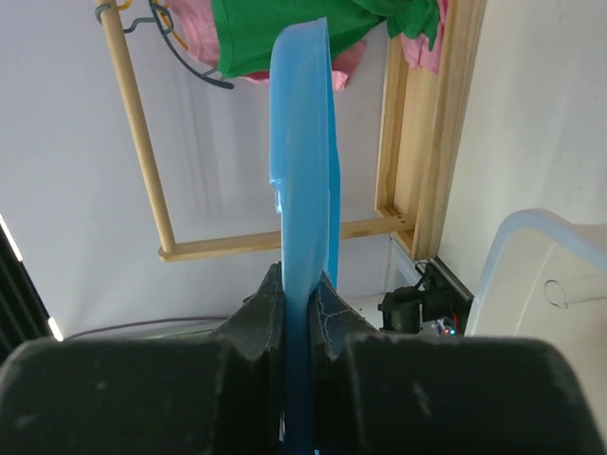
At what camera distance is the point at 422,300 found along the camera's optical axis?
0.73m

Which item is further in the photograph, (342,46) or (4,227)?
(4,227)

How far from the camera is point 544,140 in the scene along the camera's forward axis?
47.7 centimetres

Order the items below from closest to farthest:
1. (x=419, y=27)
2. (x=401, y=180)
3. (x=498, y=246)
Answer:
(x=498, y=246)
(x=419, y=27)
(x=401, y=180)

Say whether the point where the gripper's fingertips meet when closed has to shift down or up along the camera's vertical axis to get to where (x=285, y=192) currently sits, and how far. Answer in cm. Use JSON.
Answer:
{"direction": "up", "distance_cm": 2.8}

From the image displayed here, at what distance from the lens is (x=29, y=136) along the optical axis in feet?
2.39

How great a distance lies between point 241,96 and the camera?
779 millimetres

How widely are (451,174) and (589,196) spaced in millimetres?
282

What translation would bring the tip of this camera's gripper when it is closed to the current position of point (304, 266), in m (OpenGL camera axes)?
(0.002, 0.005, 0.037)

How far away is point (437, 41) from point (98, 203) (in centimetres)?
76.2

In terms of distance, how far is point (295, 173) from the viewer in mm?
111

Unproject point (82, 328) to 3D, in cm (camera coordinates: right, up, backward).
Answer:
(-59.3, -26.7, -98.3)

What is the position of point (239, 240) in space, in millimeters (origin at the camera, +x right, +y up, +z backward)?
(-144, -26, -833)

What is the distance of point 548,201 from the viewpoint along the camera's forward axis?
481 millimetres

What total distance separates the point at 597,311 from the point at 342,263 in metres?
0.69

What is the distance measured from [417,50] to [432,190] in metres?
0.28

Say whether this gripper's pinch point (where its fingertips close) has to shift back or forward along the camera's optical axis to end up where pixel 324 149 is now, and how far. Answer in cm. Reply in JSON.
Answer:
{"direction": "back", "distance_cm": 3.7}

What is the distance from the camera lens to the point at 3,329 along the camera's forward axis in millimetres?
873

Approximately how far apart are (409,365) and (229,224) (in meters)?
0.91

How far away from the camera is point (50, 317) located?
947 millimetres

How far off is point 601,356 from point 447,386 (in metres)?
0.53

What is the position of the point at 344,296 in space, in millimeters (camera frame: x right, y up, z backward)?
(124, -202, -1110)

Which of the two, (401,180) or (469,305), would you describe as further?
(401,180)

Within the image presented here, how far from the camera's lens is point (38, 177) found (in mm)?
770

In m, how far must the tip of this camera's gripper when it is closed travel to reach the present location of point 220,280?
0.88

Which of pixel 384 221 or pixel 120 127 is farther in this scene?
pixel 384 221

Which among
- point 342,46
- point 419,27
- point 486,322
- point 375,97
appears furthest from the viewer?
point 375,97
